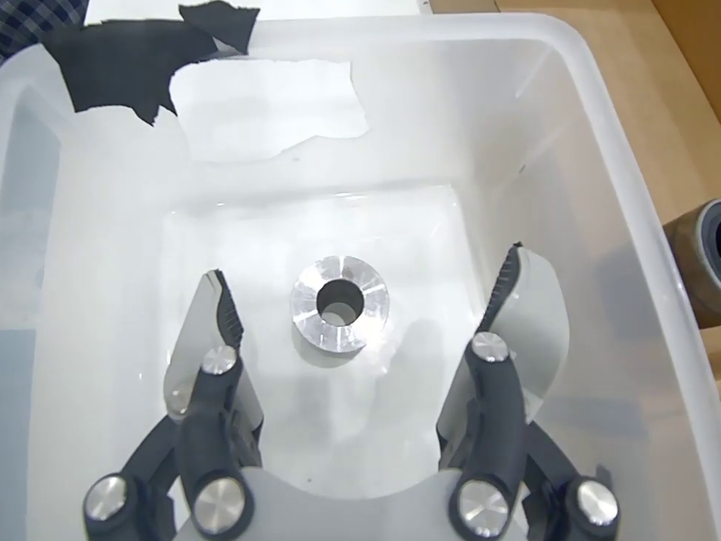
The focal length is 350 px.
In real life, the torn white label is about 69 millimetres long.
